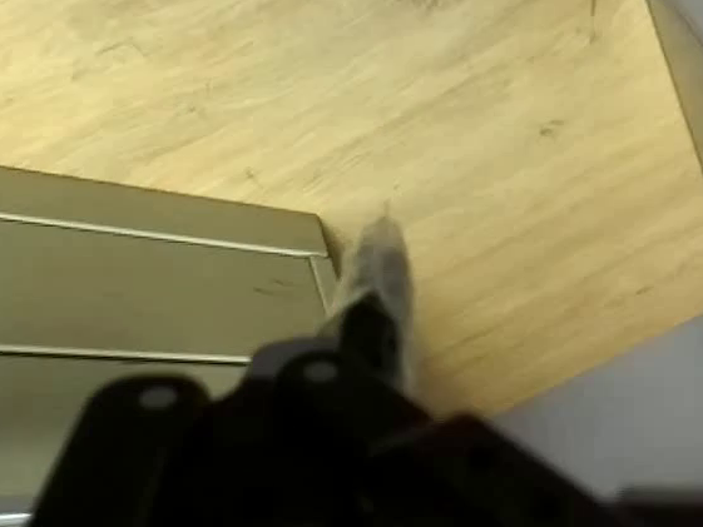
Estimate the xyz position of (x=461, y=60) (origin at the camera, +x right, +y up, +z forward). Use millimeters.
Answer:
(64, 117, 521)

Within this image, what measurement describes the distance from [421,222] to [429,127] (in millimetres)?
85

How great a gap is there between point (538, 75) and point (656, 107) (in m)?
0.095

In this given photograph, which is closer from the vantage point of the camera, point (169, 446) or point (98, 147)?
point (169, 446)

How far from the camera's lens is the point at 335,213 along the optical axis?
59.6 cm

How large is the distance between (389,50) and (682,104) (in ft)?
0.689

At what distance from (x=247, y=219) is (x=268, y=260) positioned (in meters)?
0.033

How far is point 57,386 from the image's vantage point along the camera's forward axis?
1.415 ft

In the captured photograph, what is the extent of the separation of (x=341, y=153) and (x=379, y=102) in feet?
0.141

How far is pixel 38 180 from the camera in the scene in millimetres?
522

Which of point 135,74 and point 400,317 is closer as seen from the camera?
point 400,317

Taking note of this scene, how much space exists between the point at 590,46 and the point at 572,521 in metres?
0.490

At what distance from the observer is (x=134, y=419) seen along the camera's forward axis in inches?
4.24

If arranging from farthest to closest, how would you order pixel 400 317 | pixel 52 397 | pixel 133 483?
1. pixel 52 397
2. pixel 400 317
3. pixel 133 483

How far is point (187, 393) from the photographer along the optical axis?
0.112 m

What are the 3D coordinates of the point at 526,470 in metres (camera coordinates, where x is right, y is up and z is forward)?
(0.017, -0.020, 0.090)

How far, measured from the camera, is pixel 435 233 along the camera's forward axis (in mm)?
628

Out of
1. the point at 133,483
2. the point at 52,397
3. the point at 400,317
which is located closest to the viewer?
the point at 133,483

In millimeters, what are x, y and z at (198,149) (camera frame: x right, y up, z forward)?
(-86, 66, 535)

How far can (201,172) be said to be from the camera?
0.549m

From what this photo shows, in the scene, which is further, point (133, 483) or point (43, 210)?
point (43, 210)

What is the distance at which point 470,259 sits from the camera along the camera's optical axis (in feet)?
2.155

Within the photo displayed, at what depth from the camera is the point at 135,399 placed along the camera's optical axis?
0.361 ft
